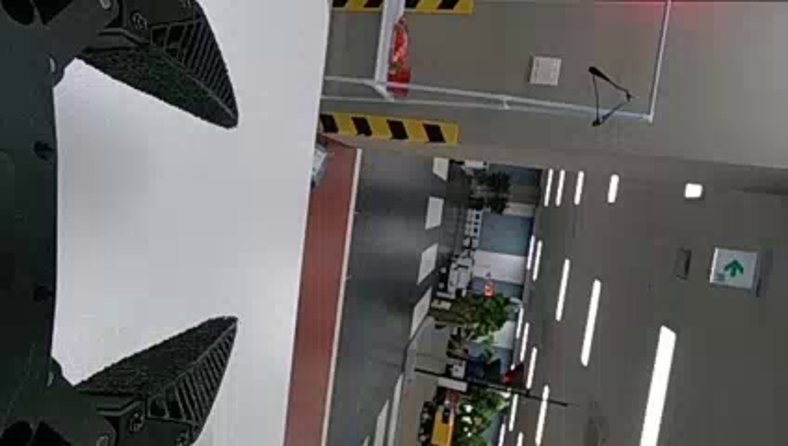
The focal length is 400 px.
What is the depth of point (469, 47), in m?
1.916
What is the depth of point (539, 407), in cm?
772.8
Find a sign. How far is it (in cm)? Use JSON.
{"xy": [735, 264], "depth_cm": 245.4}
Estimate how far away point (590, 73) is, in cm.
170.5
